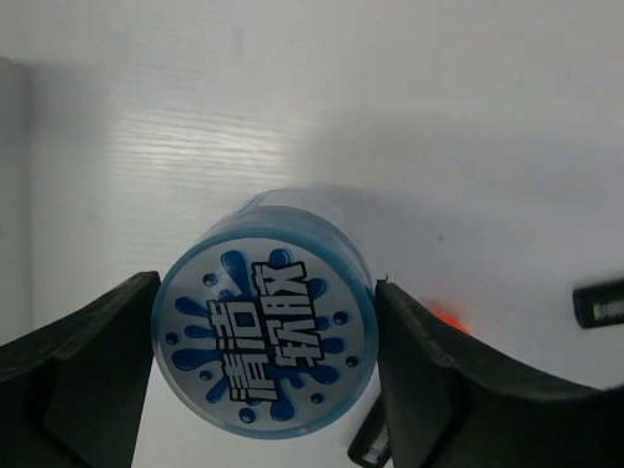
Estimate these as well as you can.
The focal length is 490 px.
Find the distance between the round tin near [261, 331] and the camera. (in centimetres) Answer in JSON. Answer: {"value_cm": 13.1}
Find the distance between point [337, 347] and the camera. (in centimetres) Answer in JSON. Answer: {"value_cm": 13.2}
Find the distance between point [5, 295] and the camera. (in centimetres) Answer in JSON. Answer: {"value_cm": 26.5}
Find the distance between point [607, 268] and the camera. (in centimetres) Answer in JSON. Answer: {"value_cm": 29.4}
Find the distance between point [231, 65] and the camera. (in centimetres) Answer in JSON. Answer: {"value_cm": 27.8}
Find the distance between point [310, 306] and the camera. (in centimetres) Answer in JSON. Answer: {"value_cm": 12.9}
